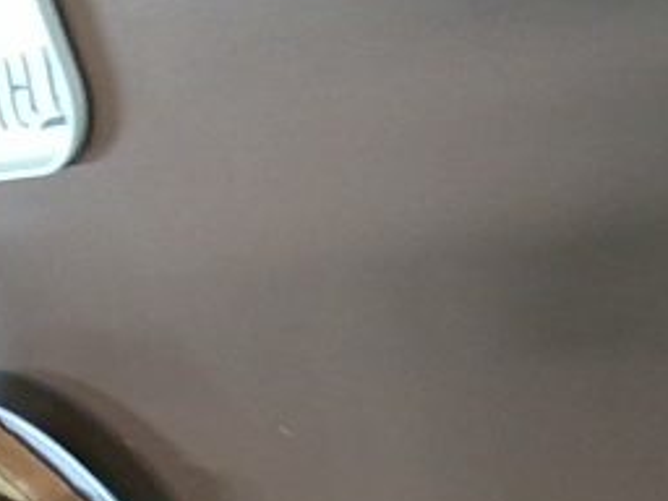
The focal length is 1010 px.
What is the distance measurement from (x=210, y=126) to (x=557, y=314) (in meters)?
0.141

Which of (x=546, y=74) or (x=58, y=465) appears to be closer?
(x=546, y=74)

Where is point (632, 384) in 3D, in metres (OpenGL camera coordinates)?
(0.094, -0.042, -0.313)

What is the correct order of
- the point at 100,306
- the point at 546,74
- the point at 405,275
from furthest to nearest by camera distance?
the point at 100,306 → the point at 405,275 → the point at 546,74

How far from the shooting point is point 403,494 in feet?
1.279

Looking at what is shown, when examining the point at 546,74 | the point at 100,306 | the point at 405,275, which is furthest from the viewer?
the point at 100,306

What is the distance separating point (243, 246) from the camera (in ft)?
1.259

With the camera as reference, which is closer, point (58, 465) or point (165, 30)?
point (165, 30)

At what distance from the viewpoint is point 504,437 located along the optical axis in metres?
0.350

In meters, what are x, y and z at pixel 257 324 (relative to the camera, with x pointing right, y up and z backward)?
(-0.030, -0.030, -0.397)

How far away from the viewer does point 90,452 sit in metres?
0.504

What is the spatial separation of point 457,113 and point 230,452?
20.1cm

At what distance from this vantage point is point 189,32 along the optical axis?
0.357 metres

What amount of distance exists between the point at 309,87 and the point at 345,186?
0.035 metres

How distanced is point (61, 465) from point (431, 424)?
7.51 inches

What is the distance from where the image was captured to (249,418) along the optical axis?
16.66 inches

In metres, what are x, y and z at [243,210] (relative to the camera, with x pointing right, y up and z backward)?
(-0.033, 0.014, -0.376)

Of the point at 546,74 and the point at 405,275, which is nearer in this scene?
the point at 546,74

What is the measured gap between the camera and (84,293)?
0.450 metres

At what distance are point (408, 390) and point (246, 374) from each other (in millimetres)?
78

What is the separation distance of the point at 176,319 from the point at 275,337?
0.171ft

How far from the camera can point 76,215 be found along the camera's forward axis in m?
0.431

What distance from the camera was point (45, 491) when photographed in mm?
457
